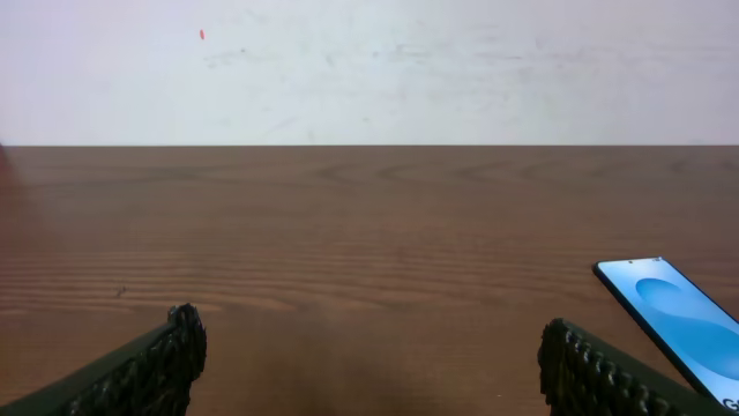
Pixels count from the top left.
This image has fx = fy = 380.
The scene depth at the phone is 30 centimeters.
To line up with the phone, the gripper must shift right.
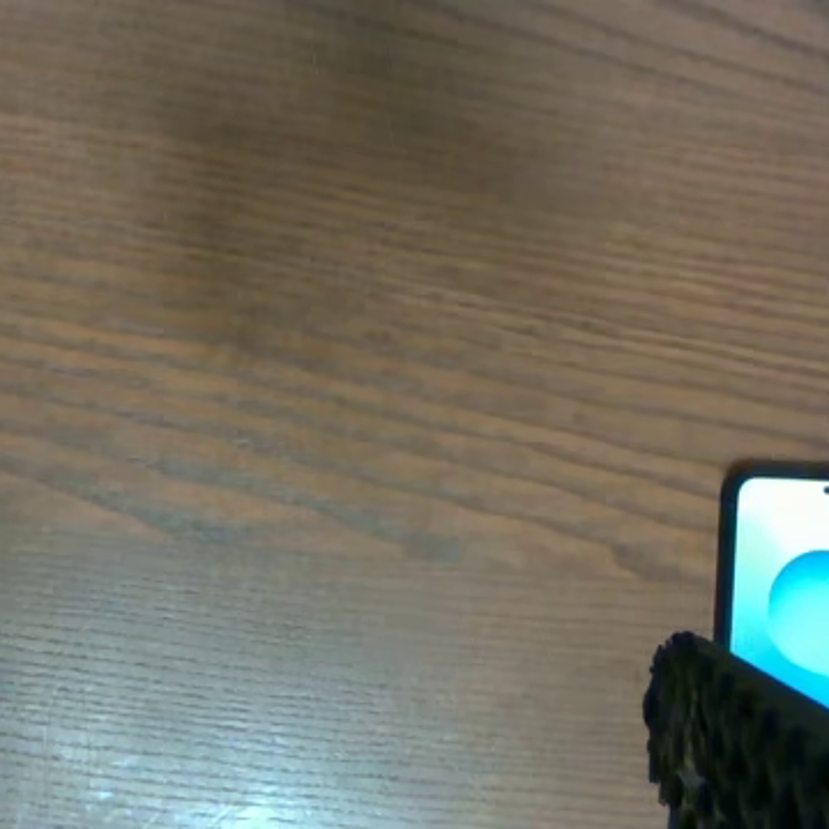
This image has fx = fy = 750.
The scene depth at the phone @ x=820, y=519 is 28 centimeters.
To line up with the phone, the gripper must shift right.
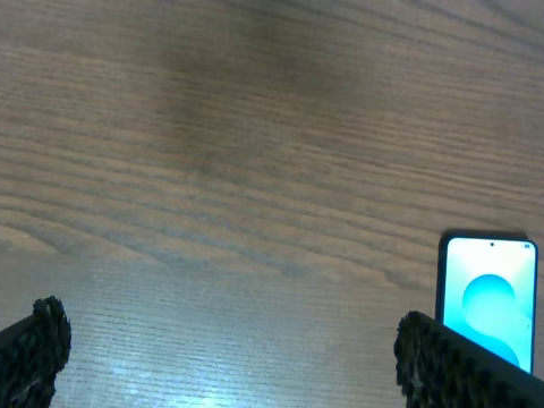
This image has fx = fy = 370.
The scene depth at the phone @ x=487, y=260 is 28 centimeters.
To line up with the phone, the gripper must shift right.
